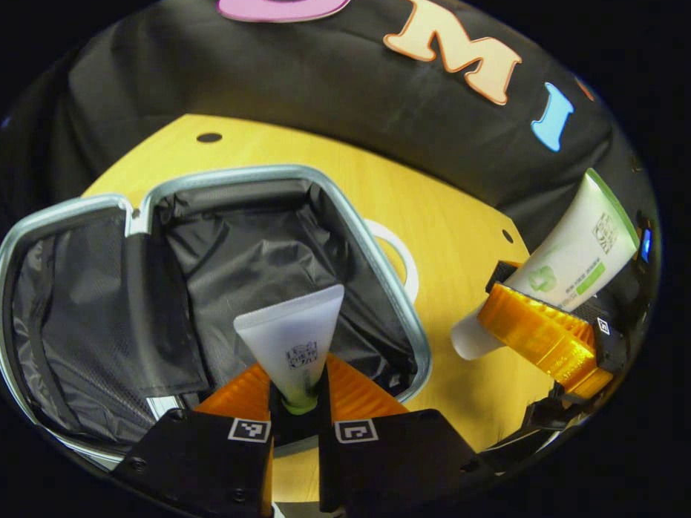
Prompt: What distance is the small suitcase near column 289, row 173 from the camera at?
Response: 0.255 m

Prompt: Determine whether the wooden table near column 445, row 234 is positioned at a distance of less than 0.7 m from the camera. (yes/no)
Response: Yes

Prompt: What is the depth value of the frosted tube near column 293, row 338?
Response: 0.076 m

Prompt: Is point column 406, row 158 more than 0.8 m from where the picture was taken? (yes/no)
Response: No

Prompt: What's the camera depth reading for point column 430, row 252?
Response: 0.387 m

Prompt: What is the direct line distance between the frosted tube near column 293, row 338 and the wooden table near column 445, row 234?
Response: 0.433 m

